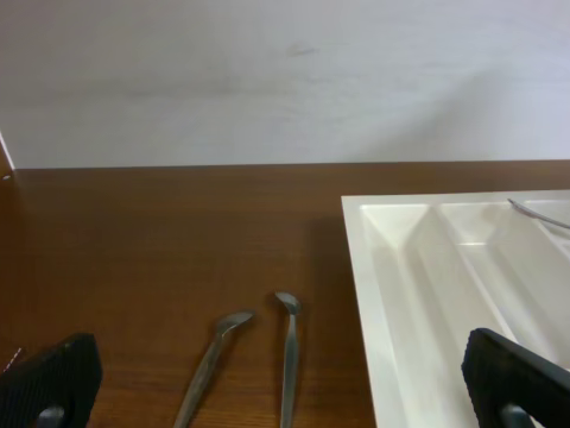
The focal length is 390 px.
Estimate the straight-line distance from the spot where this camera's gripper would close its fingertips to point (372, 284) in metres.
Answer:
0.190

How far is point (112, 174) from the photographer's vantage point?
0.640 m

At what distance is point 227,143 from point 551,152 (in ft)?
1.662

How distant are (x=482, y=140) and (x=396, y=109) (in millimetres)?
144

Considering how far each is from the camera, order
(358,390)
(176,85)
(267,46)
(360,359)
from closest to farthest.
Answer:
(358,390) → (360,359) → (267,46) → (176,85)

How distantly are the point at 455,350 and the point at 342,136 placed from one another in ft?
1.273

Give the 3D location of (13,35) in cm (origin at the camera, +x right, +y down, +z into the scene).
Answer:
(-40.9, -26.9, 57.6)

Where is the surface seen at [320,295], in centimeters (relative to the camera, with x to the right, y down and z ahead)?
(3.3, 7.6, 36.0)

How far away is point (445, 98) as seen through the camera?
22.22 inches

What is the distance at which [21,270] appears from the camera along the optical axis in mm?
421

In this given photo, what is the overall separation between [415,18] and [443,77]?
0.092 metres

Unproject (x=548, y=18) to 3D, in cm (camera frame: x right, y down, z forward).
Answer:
(34.8, -25.8, 50.4)

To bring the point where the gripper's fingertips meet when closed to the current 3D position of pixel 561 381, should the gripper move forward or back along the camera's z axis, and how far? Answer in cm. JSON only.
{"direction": "back", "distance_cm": 2.9}

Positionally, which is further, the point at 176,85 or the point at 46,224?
the point at 176,85

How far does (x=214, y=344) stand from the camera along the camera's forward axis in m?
0.315

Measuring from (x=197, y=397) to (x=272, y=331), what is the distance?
0.080 meters

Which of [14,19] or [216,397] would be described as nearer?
[216,397]

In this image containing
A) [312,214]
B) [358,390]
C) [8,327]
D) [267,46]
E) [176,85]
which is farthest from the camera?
[176,85]

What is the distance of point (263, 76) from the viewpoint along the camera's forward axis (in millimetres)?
574

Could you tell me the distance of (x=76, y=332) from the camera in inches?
13.26

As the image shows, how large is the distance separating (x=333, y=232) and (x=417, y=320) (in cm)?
15.6

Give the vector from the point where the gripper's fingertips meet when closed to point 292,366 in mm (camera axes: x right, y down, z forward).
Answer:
(7, 82, 197)

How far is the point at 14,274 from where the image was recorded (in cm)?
41.6

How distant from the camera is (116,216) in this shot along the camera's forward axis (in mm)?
514

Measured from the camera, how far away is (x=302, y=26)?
537mm

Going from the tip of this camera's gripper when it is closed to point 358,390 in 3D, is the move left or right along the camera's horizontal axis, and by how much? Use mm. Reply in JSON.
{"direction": "right", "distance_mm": 53}

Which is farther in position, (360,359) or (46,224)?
(46,224)
